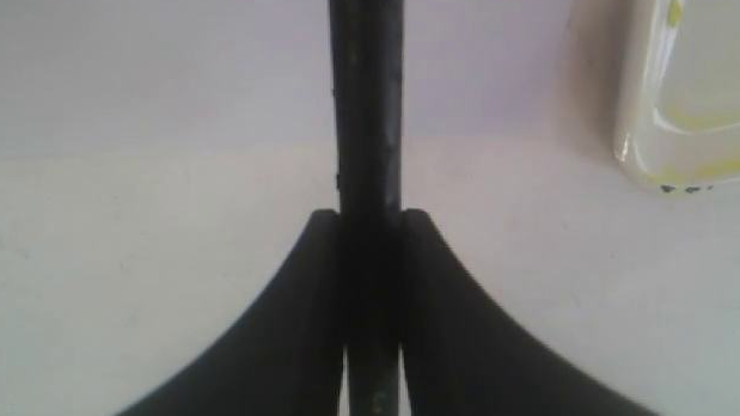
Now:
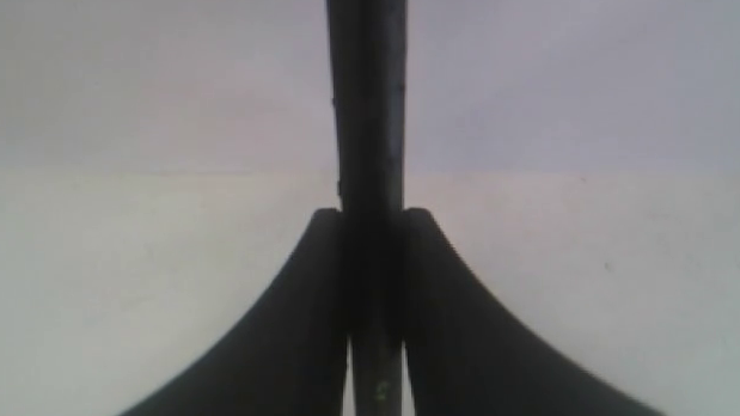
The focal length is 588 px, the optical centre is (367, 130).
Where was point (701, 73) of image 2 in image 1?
[456, 18]
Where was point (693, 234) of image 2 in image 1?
[507, 174]
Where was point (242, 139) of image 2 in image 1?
[62, 108]
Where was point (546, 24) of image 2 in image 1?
out of view
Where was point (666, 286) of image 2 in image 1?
[501, 229]
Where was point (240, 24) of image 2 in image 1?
out of view
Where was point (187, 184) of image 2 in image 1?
[23, 157]
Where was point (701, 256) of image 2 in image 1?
[522, 196]
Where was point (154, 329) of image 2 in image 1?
[29, 308]
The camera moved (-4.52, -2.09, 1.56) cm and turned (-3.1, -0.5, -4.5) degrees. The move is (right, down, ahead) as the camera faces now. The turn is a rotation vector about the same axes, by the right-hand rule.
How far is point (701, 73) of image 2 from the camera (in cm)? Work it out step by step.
In image 1: (456, 18)
Lens distortion: small
Without the rotation = (456, 18) rotated by (3.1, 0.5, 4.5) degrees = (472, -8)
Shift in x = 472 − 701 = -229 px
Pixels from centre = 472 − 367 = 105 px
Depth = (focal length × move right − pixels from centre × move ahead) / shift = (588 × (-4.52) − 105 × 1.56) / (-229) = (-2657.76 − 163.8) / (-229) = -2821.56 / (-229) = 12.3 cm
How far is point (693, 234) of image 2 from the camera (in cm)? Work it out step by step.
In image 1: (507, 174)
Lens distortion: small
Without the rotation = (507, 174) rotated by (3.1, 0.5, 4.5) degrees = (509, 153)
Shift in x = 509 − 693 = -184 px
Pixels from centre = 509 − 367 = 142 px
Depth = (focal length × move right − pixels from centre × move ahead) / shift = (588 × (-4.52) − 142 × 1.56) / (-184) = (-2657.76 − 221.52) / (-184) = -2879.28 / (-184) = 15.6 cm
